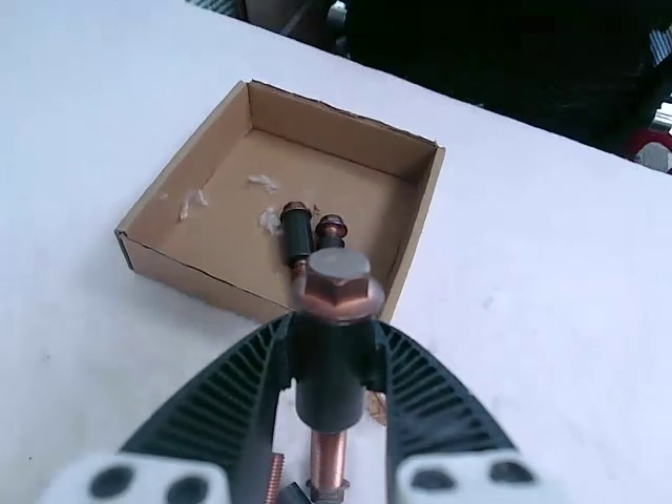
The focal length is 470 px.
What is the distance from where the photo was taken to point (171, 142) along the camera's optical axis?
0.363 meters

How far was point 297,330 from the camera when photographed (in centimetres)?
11.2

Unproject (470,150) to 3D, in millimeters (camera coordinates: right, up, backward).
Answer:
(107, 87, -404)

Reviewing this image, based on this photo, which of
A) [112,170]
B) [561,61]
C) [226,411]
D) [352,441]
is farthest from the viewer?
[561,61]

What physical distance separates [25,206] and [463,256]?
297mm

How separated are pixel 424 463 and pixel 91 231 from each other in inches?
11.60

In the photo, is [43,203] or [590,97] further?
[590,97]

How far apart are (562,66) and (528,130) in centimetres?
26.2

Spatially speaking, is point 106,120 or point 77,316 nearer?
point 77,316

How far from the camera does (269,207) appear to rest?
33.4cm

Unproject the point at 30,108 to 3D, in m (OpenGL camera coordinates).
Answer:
(-0.243, 0.111, -0.365)

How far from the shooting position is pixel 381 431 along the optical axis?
0.846 ft

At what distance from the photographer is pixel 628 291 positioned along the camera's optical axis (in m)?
0.338

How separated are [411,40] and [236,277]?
0.498 metres

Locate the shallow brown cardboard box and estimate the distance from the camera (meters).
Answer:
(417,226), 0.284 meters

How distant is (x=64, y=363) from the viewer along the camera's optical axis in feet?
0.844

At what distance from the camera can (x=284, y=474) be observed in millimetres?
240

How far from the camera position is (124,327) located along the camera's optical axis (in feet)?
0.896
